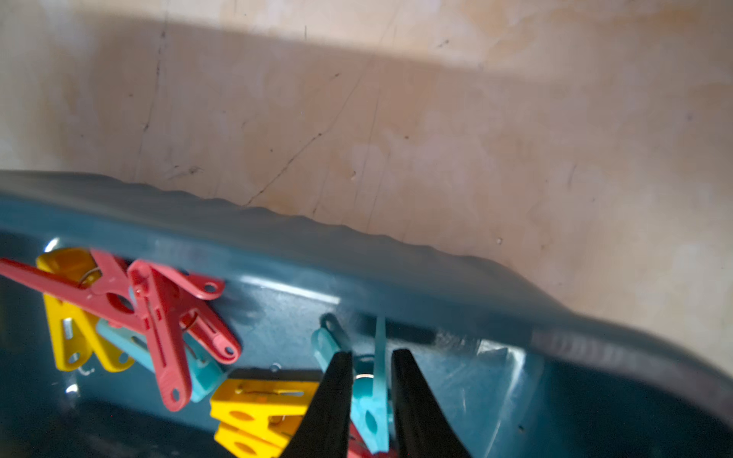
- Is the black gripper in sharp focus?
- No, the black gripper looks blurry.
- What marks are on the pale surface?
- It has thin dark scratches or cracks and small specks.
- The point at (568, 282) — depth? (Unit: m)
- 0.103 meters
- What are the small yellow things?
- Clothespins
- Need depth of the upright light blue clothespin at (371, 405) from the camera. (Unit: m)
- 0.107 meters
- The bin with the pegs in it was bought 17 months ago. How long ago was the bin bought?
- The bin was bought 17 months ago.
